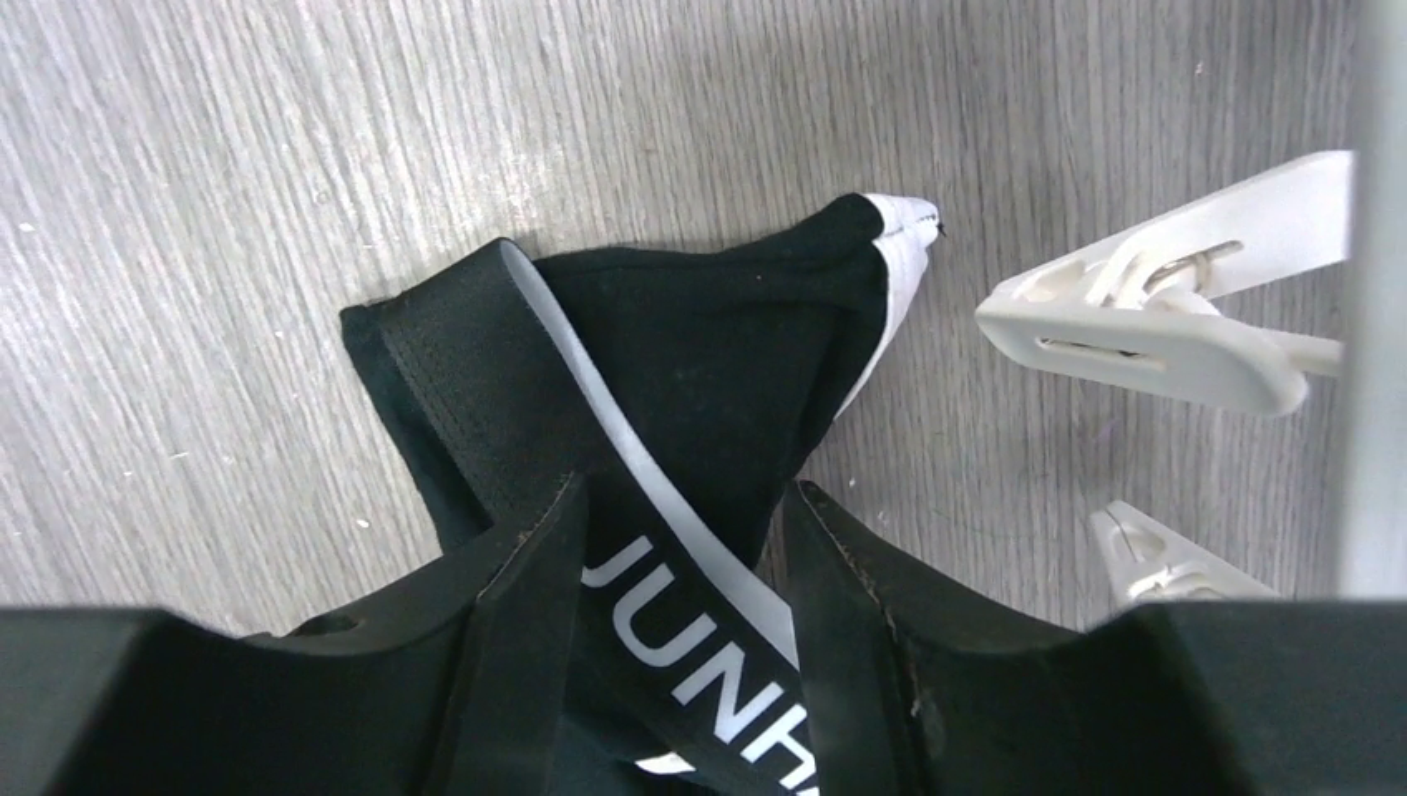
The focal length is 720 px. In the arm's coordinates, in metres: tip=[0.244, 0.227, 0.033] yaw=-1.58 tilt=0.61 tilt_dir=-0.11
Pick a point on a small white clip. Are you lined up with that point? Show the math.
Small white clip: at (1105, 315)
Spot straight below the gripper: (679, 488)
Gap right in the picture ≈ 0.054 m
Gap up in the picture ≈ 0.043 m
Picture right, in the arm's axes = (cos(yaw), sin(yaw)) = (cos(-1.58), sin(-1.58)) = (-0.009, -1.000)
Picture up, in the arm's axes = (-sin(yaw), cos(yaw)) = (1.000, -0.009)
Move = gap right × picture right + gap up × picture up = 0.054 × (-0.009, -1.000) + 0.043 × (1.000, -0.009) = (0.043, -0.054) m
Goal = tip + move = (0.244, 0.227) + (0.043, -0.054) = (0.287, 0.173) m
Length of the move = √(0.043² + (-0.054)²) = 0.069 m
Lined up (within 0.02 m)? 0.069 ≥ 0.02, so no
